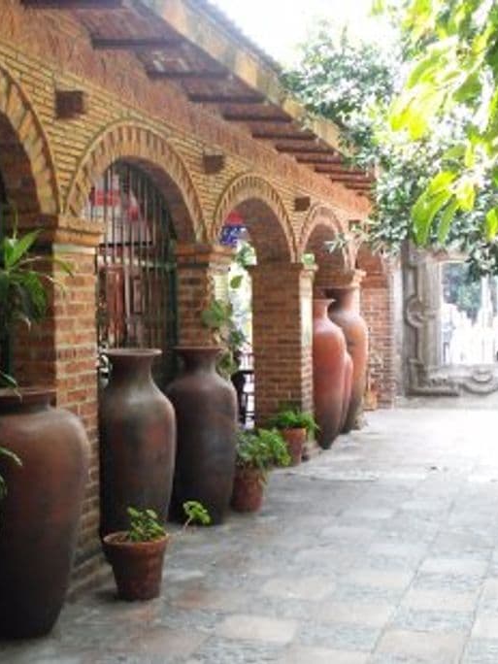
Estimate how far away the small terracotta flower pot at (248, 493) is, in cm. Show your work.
Edges: (248, 467), (248, 513)
Physical span ≈ 32.3 cm
Span in pixels = 513 - 467 = 46 px
Focal length ≈ 1000 px
Depth = focal length * physical span / span in pixels = 1000 * 32.3 / 46 = 702.2 cm
